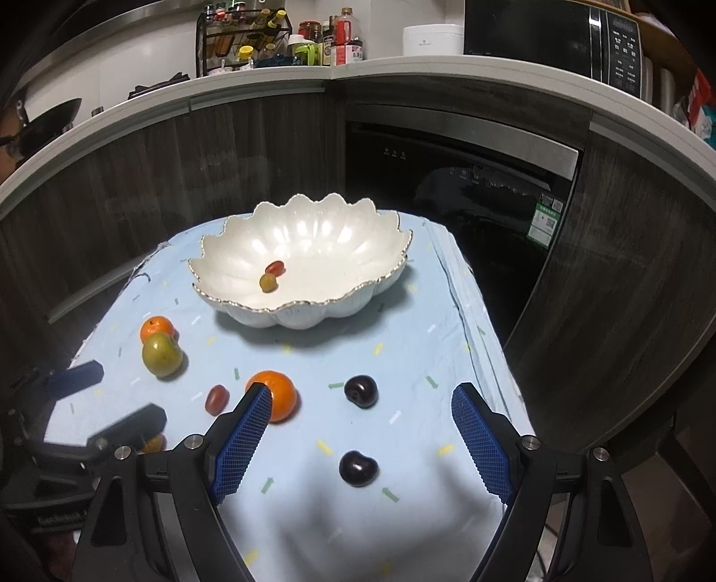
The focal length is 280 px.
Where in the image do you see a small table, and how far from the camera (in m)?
[474,313], 0.313 m

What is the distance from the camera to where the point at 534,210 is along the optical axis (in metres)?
0.358

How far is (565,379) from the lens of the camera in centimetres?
41.6

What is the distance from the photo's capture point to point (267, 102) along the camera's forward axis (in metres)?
0.507

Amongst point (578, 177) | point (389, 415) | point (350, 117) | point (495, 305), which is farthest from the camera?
point (350, 117)

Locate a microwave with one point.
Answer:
(555, 40)

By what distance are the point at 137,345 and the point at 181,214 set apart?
0.425 meters

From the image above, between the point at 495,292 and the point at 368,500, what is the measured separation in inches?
18.15

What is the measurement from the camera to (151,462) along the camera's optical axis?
0.059m

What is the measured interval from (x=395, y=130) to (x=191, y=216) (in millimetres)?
530

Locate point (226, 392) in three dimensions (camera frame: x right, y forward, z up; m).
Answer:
(-0.125, 0.233, -0.078)

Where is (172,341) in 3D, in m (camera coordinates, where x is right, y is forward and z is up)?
(-0.199, 0.244, -0.033)

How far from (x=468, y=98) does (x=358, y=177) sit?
0.398 metres

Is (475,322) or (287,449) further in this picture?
(475,322)

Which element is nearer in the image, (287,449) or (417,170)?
(287,449)

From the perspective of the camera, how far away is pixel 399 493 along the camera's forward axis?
6.75 inches

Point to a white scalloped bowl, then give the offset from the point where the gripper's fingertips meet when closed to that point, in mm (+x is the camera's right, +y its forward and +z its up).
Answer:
(304,264), offset (-80, 260, 102)

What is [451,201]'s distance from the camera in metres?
0.499

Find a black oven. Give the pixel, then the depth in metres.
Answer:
[465, 188], 0.454 metres

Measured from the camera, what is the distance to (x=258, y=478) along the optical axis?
0.588ft

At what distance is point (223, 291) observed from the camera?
32.2 centimetres
